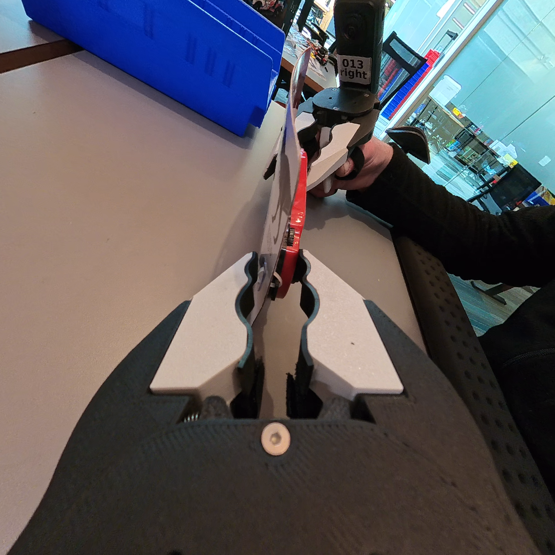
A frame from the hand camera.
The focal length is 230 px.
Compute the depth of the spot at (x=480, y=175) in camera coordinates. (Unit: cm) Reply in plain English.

The camera is separated from the spot at (x=480, y=175) by 383.3 centimetres.

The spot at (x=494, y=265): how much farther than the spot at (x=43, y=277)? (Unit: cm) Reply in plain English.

The extra depth of the spot at (x=494, y=265) over the spot at (x=43, y=277) is 24.4 centimetres.

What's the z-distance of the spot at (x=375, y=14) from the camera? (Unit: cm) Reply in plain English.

From the lens, the spot at (x=375, y=14) is about 20.6 centimetres away.

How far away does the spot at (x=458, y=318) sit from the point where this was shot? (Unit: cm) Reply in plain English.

The spot at (x=458, y=318) lies at roughly 32.4 centimetres from the camera.

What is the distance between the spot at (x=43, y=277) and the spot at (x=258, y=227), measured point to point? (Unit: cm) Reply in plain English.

Straight-line distance, the spot at (x=43, y=277) to the spot at (x=258, y=227): 18.1 centimetres.

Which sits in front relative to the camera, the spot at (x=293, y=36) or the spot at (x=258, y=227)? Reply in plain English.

Between the spot at (x=293, y=36) and the spot at (x=258, y=227), the one closer to the camera is the spot at (x=258, y=227).

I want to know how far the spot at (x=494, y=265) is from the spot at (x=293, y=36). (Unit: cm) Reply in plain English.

The distance from the spot at (x=494, y=265) to the spot at (x=293, y=36) is 193.0 centimetres.

